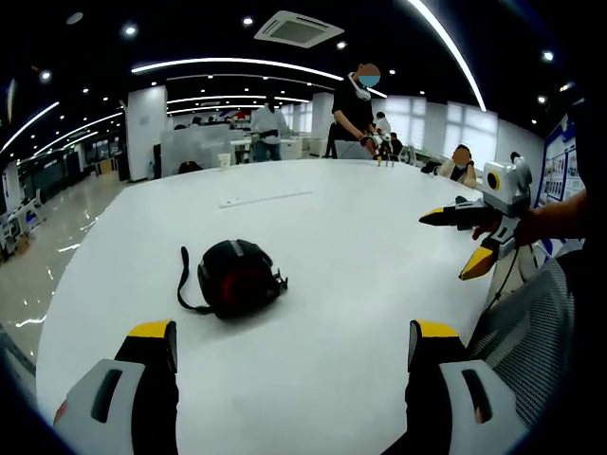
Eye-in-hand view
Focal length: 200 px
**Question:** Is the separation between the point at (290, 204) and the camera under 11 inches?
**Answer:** no

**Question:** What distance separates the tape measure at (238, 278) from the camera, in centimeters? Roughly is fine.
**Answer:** The tape measure at (238, 278) sits about 19 centimeters away.

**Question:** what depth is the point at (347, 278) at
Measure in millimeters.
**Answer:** Close to 303 millimeters.

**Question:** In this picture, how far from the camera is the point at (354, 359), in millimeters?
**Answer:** 183 millimeters from the camera.

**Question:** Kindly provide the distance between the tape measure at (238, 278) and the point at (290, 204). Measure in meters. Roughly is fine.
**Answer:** It comes to 0.40 meters.

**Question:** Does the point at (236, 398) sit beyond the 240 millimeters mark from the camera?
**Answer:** no

